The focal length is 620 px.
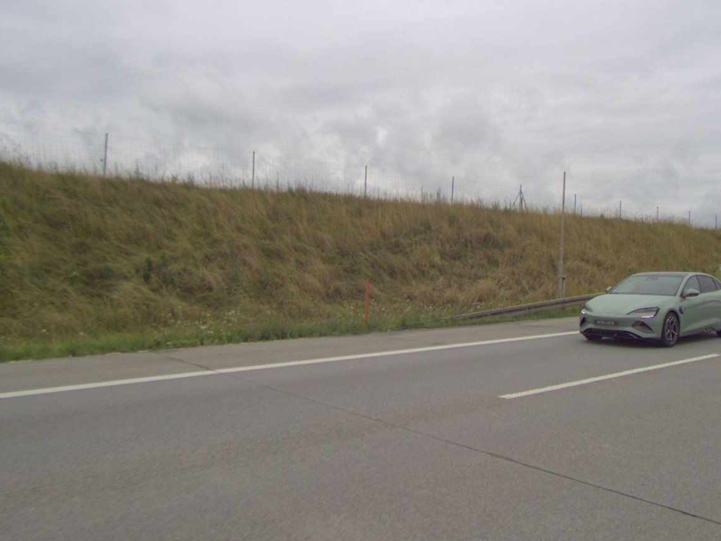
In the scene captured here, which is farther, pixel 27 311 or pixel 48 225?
pixel 48 225

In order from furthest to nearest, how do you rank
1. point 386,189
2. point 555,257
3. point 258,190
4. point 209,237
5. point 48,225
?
point 555,257, point 386,189, point 258,190, point 209,237, point 48,225

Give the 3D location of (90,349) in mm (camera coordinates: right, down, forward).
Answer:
(-4938, 1407, 11720)

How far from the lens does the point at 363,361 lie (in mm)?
10060

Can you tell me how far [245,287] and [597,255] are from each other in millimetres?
20003

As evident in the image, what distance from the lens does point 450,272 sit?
23.4 metres

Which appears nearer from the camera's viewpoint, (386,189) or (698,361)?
(698,361)

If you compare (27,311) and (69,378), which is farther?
(27,311)

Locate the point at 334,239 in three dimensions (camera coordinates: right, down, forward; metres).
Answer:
(-0.89, -1.04, 21.55)

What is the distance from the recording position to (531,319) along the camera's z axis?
1800 cm

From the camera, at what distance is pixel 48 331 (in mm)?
13904

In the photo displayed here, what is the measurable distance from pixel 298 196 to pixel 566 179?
1067 cm

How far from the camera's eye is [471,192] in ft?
95.8

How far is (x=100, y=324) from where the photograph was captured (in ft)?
46.9

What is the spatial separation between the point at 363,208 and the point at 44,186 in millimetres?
11085

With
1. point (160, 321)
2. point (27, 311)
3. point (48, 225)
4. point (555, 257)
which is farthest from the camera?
point (555, 257)

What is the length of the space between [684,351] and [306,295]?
34.7ft

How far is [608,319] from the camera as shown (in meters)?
12.6

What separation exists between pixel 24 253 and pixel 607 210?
31626mm

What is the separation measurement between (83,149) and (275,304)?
900 centimetres

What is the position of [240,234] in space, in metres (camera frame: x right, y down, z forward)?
(-3.69, -1.07, 19.47)

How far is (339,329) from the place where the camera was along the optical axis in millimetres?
14968

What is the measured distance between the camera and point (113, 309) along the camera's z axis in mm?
15033
